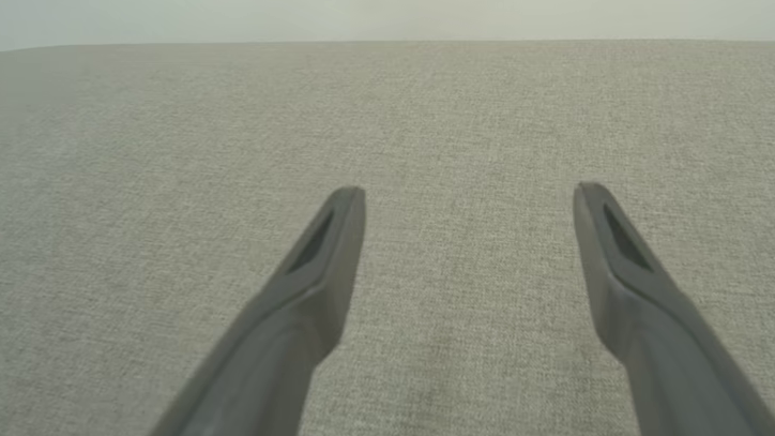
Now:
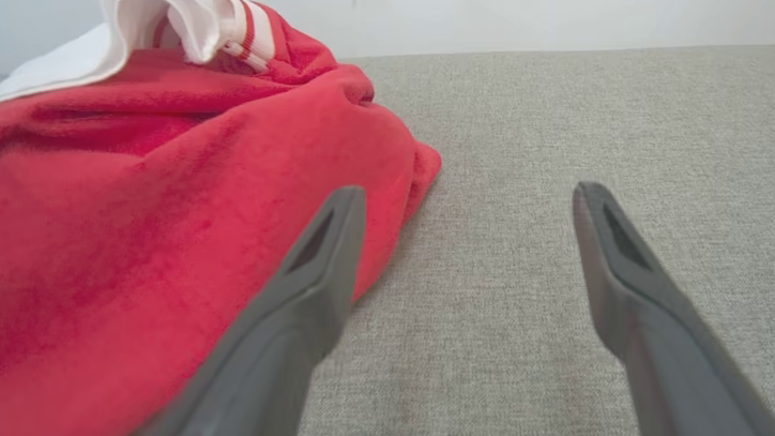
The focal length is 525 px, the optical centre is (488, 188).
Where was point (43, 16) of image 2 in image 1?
out of view
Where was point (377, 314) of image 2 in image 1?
hidden
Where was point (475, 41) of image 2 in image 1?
[632, 28]
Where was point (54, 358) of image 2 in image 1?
hidden
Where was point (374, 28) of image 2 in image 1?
[528, 12]
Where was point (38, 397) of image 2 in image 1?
hidden
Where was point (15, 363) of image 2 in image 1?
hidden
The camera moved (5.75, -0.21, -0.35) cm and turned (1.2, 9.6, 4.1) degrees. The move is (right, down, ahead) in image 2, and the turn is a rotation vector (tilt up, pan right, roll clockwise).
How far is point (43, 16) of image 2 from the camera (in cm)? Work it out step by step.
Match in image 1: out of view, so can't triangulate
Depth by eye ≈ 55.1 cm
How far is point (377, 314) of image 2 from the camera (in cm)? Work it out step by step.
Match in image 1: hidden, so can't triangulate
Depth by eye ≈ 19.4 cm
